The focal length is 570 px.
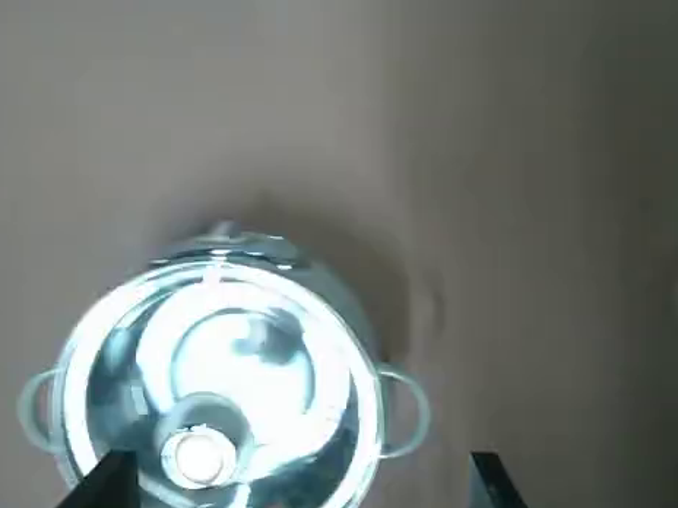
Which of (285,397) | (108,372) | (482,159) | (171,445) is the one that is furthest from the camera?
(482,159)

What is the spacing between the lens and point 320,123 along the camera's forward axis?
1.706 feet

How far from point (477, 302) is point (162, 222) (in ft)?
1.003

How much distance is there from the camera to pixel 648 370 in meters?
0.541

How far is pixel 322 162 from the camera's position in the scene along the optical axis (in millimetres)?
524

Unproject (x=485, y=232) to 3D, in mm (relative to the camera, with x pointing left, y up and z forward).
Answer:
(-137, 19, 529)

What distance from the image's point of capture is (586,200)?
525 millimetres

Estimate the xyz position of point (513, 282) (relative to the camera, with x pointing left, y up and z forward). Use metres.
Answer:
(-0.164, -0.027, 0.534)

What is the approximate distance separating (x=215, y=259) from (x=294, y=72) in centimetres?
19.6

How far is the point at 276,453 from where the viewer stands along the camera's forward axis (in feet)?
1.601

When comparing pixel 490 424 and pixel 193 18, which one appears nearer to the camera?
pixel 193 18

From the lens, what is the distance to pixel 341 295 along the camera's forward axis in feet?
1.611

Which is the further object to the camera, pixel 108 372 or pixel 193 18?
pixel 193 18

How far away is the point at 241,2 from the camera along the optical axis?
51.0cm

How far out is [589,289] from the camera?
53.3 cm

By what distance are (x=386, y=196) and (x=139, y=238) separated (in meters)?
0.236

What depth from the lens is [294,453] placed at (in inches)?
19.10

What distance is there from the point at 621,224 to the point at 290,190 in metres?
0.310

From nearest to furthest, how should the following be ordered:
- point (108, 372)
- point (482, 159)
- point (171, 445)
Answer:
point (171, 445) → point (108, 372) → point (482, 159)

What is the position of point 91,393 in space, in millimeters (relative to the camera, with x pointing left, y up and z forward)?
(191, -108, 432)

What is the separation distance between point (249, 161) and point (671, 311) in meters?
0.423

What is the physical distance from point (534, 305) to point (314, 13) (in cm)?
33.5
